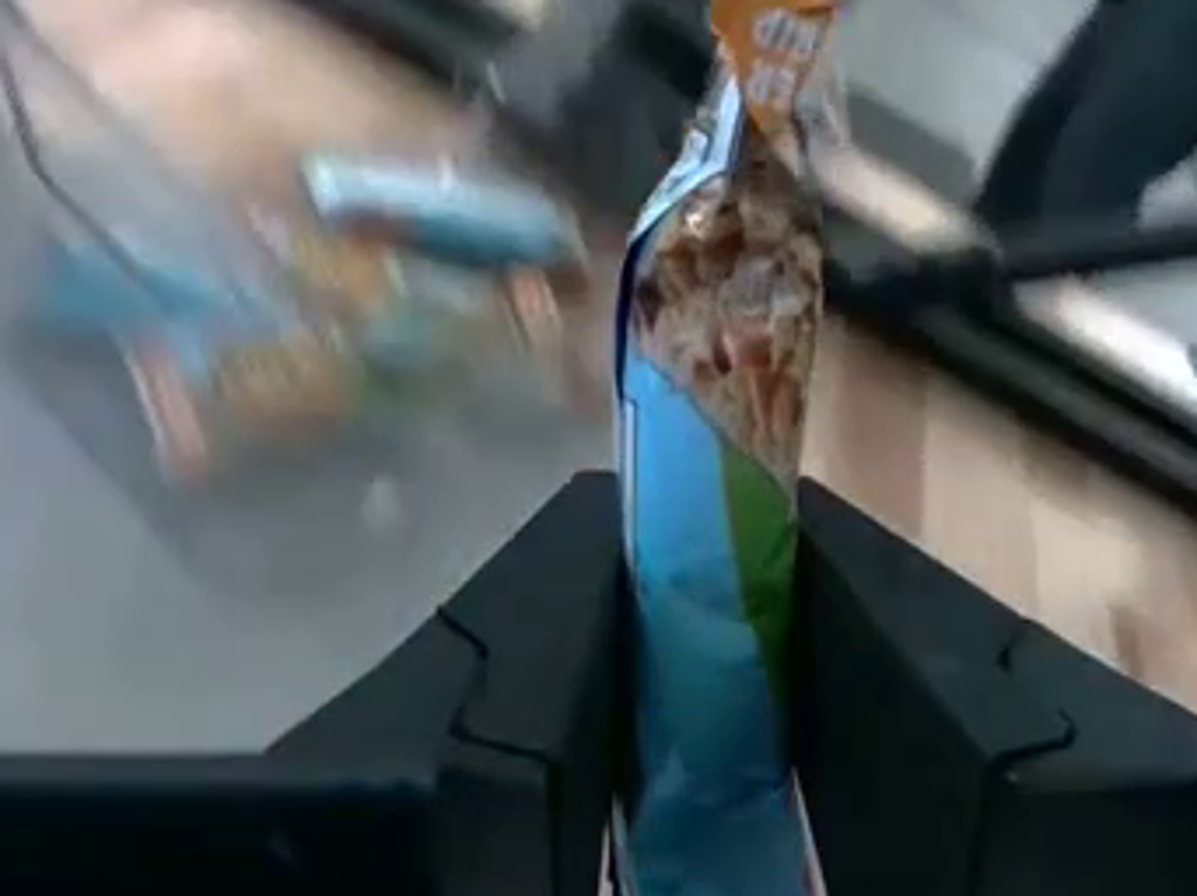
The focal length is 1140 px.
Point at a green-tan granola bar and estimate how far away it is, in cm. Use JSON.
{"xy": [736, 330], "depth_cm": 8.8}
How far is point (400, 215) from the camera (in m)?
0.398
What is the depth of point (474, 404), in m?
0.373
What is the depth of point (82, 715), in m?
0.249
